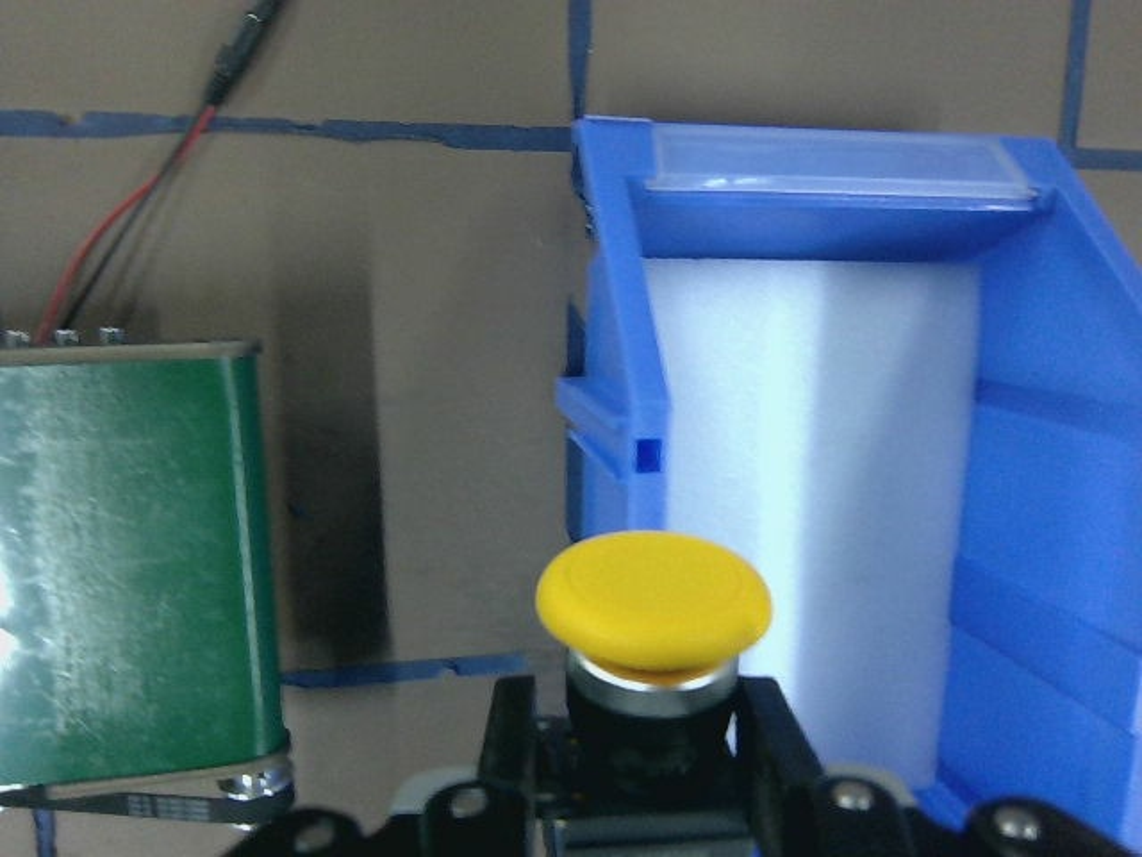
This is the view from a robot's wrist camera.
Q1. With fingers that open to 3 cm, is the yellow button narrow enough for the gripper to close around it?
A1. No.

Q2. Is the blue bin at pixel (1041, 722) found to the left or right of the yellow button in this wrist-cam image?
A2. Right.

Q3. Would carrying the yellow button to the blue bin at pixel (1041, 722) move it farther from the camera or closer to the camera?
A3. Farther.

